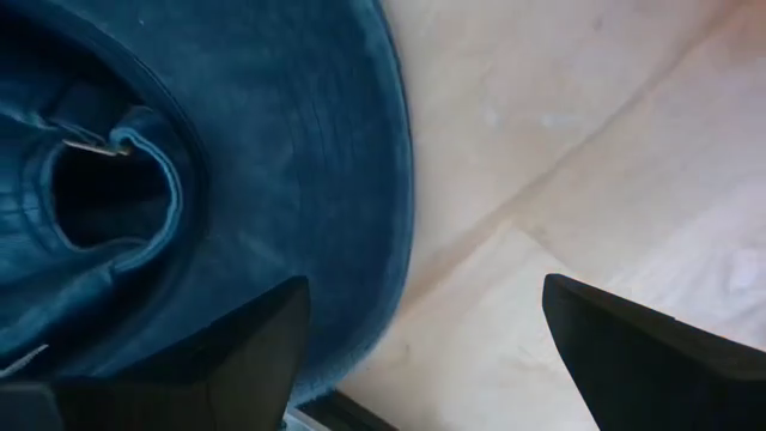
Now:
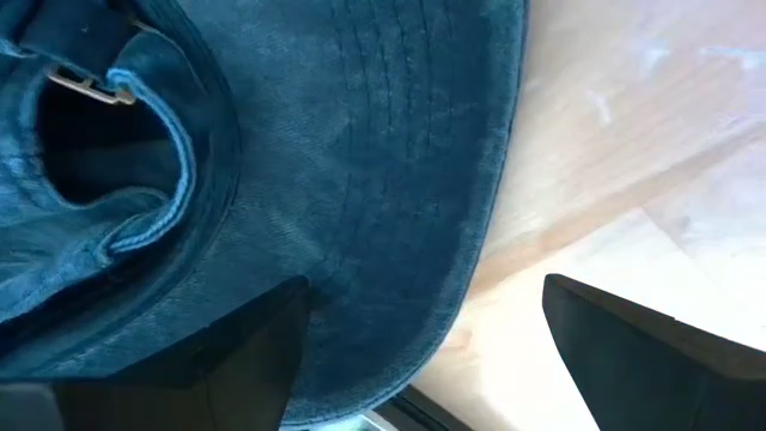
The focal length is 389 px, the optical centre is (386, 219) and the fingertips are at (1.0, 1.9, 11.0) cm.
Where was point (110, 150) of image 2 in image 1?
[102, 208]
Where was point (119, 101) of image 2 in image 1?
[118, 153]
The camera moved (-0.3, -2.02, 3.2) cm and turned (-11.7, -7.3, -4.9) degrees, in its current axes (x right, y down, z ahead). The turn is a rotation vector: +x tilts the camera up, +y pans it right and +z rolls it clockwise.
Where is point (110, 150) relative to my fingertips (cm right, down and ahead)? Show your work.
Match in image 1: (102, 208)
Lens distortion: small
Corrected for the turn = (102, 208) rotated by (11.7, 7.3, 4.9) degrees = (170, 110)
Disparity in x = 170 - 110 = 60 px
Pixels from centre = 170 - 386 = -216 px
Depth = (focal length · move right - pixels from centre · move ahead) / disparity = (389 · (-0.3) - (-216) · 3.2) / 60 = (-116.7 - (-691.2)) / 60 = 574.5 / 60 = 9.6 cm
Right of the camera = (x - centre x) · depth / focal length = (110 - 386) · 9.6 / 389 = -6.8 cm
Down from the camera = (y - centre y) · depth / focal length = (150 - 219) · 9.6 / 389 = -1.7 cm
From the fingertips = (right, down, depth) - fingertips = (-6.8, -1.7, 9.6) - (1.0, 1.9, 11.0) = (-7.8, -3.6, -1.4) cm
Between the fingers? no
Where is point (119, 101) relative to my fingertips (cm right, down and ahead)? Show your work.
Match in image 1: (118, 153)
Lens distortion: small
Corrected for the turn = (118, 153) rotated by (11.7, 7.3, 4.9) degrees = (182, 55)
Disparity in x = 182 - 119 = 63 px
Pixels from centre = 182 - 386 = -204 px
Depth = (focal length · move right - pixels from centre · move ahead) / disparity = (389 · (-0.3) - (-204) · 3.2) / 63 = (-116.7 - (-652.8)) / 63 = 536.1 / 63 = 8.5 cm
Right of the camera = (x - centre x) · depth / focal length = (119 - 386) · 8.5 / 389 = -5.8 cm
Down from the camera = (y - centre y) · depth / focal length = (101 - 219) · 8.5 / 389 = -2.6 cm
From the fingertips = (right, down, depth) - fingertips = (-5.8, -2.6, 8.5) - (1.0, 1.9, 11.0) = (-6.8, -4.5, -2.5) cm
Between the fingers? no
